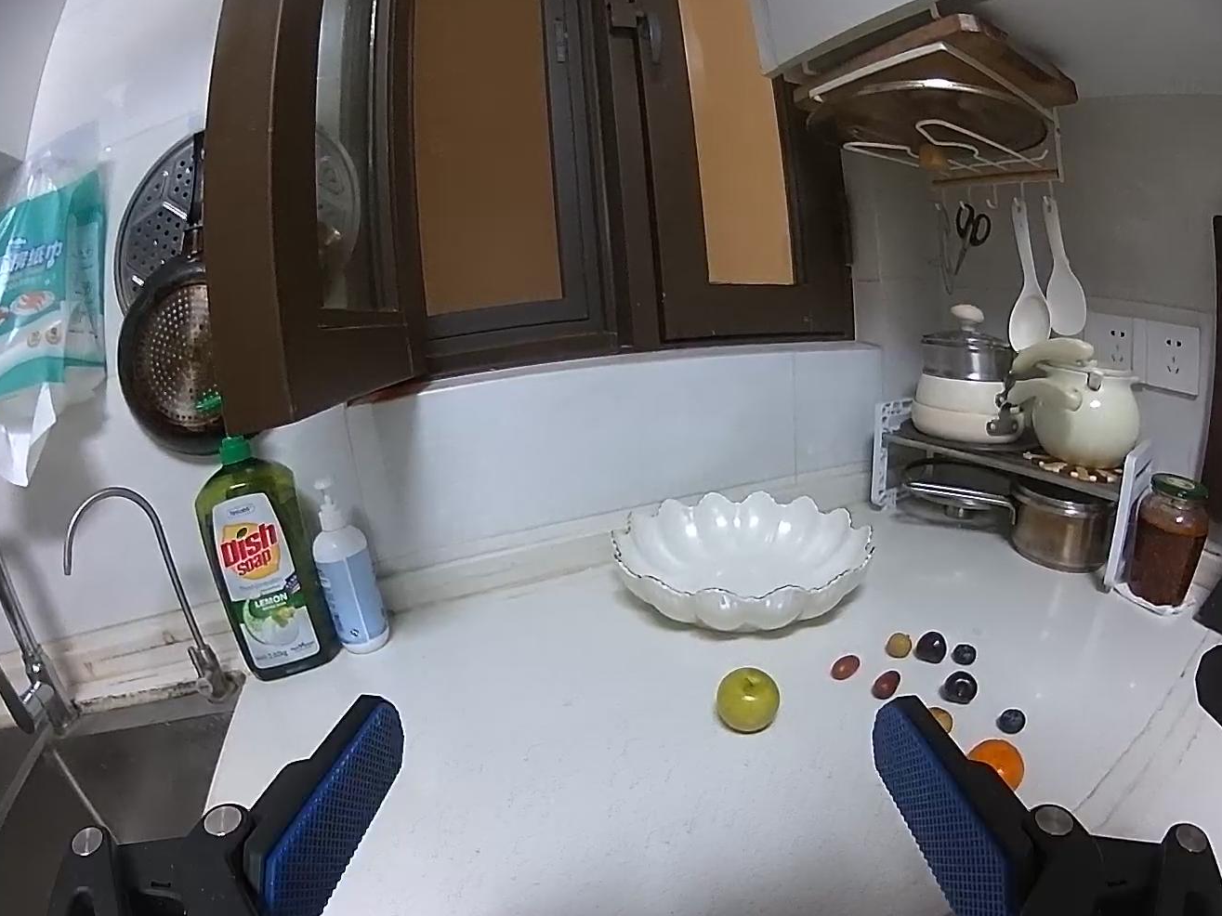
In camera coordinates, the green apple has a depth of 0.399 m.
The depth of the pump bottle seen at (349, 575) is 0.523 m.
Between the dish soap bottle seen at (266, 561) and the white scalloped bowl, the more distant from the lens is the white scalloped bowl.
